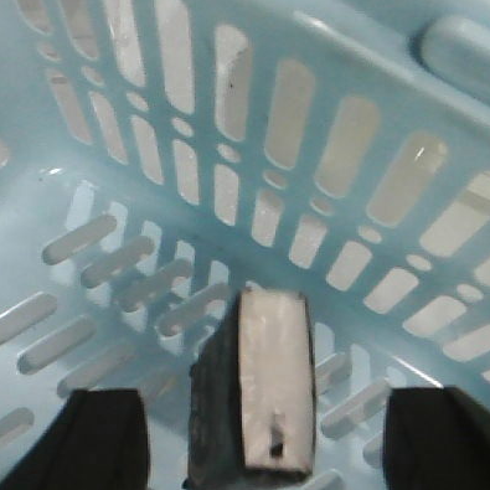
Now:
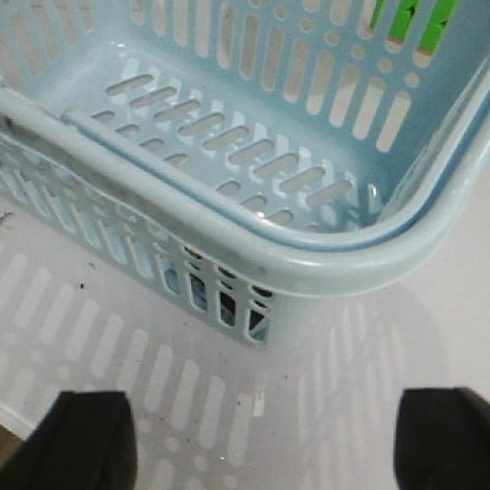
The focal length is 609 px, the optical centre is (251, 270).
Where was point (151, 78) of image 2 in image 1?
[114, 224]
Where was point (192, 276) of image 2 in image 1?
out of view
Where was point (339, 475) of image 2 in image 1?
out of view
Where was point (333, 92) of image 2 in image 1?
[414, 307]
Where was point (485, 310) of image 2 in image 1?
out of view
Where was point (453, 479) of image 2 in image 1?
on the gripper
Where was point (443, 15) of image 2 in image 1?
out of view
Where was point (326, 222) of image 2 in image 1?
out of view
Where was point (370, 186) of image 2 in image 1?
hidden
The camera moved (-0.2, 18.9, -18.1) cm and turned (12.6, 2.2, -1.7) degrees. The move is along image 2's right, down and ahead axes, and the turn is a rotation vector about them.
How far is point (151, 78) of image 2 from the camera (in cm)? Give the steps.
Match in image 1: (114, 224)
Lens distortion: small
Corrected for the turn = (114, 224) rotated by (-12.6, -2.2, 1.7) degrees = (88, 354)
Disparity in y = 354 - 78 = 276 px
Pixels from centre = 354 - 270 = 84 px
Depth = (focal length · move down - pixels from centre · move ahead) / disparity = (609 · 18.9 - 84 · (-18.1)) / 276 = (11510.1 - (-1520.4)) / 276 = 13030.5 / 276 = 47.2 cm
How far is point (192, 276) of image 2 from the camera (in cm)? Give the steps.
Match in image 1: out of view, so can't triangulate
Depth ≈ 32.6 cm
